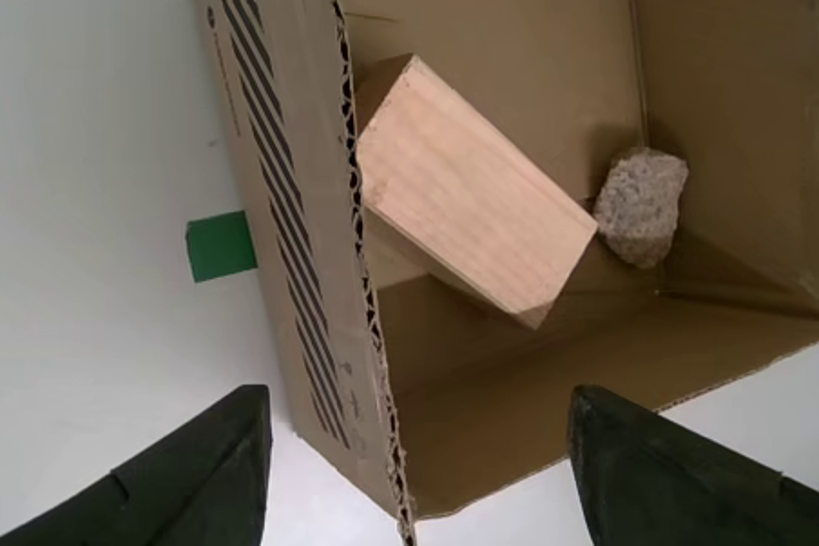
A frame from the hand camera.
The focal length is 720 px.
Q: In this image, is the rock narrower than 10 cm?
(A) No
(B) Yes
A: B
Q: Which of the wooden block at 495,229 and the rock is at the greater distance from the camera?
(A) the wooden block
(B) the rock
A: B
